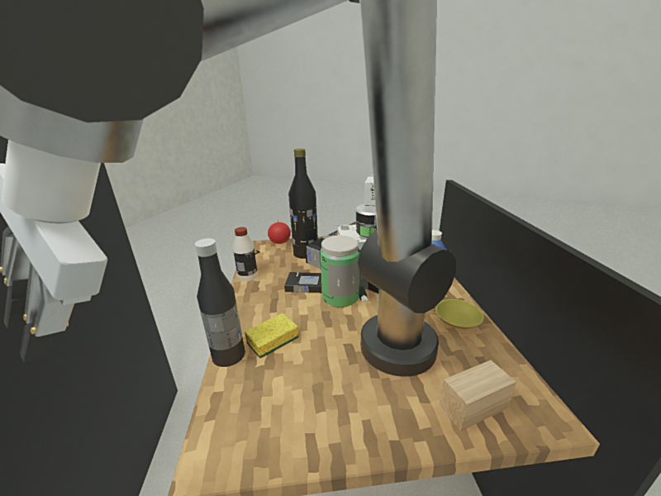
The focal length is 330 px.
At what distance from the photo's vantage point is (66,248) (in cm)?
20.5

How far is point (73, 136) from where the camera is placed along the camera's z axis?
0.18 m

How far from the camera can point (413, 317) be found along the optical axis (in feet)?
1.74

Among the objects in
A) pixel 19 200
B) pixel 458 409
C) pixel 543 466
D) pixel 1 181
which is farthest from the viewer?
pixel 543 466

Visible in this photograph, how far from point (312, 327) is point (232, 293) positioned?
201mm

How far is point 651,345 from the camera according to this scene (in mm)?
460

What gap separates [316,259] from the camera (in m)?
0.88

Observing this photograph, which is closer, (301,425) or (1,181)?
(1,181)

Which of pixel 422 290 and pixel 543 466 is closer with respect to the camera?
pixel 422 290

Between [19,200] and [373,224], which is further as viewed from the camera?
[373,224]

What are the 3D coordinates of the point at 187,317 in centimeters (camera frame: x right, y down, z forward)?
(-76.6, 37.5, 174.7)

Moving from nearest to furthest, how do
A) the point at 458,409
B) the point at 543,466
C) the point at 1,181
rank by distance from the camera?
the point at 1,181 → the point at 458,409 → the point at 543,466

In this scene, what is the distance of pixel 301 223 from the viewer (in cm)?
89.2

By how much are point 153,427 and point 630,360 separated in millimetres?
1290

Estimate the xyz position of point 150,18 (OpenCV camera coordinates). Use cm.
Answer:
(-8.8, -11.3, 16.0)

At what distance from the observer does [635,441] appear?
0.49 m

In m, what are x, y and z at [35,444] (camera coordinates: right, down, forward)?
(-0.571, 0.381, 0.630)

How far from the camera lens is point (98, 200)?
0.88 m

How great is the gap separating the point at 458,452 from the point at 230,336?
385mm

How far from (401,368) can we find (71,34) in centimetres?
54.3

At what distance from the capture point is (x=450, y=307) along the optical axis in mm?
706

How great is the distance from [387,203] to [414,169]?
5.8 cm

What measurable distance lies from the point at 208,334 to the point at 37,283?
1.119 ft
